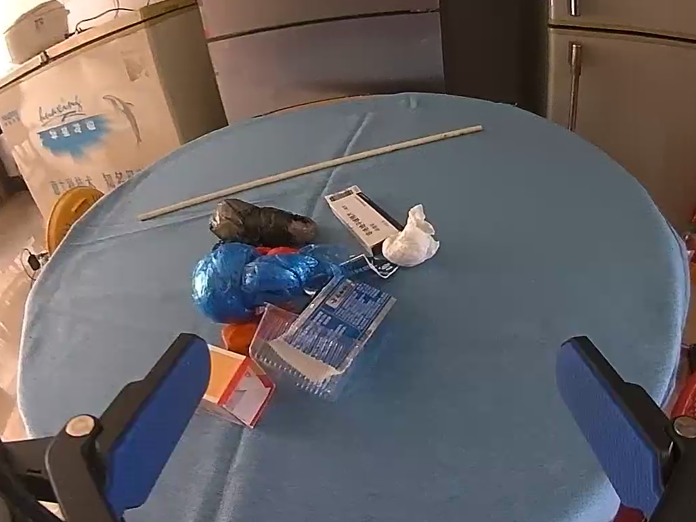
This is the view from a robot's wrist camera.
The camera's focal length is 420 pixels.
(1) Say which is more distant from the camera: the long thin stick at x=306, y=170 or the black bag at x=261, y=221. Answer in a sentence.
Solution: Comparing the long thin stick at x=306, y=170 with the black bag at x=261, y=221, the object at greater depth is the long thin stick.
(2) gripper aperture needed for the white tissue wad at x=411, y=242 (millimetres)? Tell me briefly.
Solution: The white tissue wad at x=411, y=242 is roughly 56mm across.
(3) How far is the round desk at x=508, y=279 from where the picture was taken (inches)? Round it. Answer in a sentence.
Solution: The estimated depth of the round desk at x=508, y=279 from the camera is 16in.
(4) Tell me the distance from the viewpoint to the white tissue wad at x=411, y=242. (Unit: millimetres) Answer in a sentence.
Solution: The white tissue wad at x=411, y=242 appears at a camera distance of 407mm.
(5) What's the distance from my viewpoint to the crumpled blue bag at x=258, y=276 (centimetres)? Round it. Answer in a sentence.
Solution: From the viewpoint of this photo, the crumpled blue bag at x=258, y=276 is 32cm away.
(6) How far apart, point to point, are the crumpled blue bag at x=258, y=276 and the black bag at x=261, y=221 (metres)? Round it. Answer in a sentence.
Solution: The Euclidean distance from the crumpled blue bag at x=258, y=276 to the black bag at x=261, y=221 measures 0.13m.
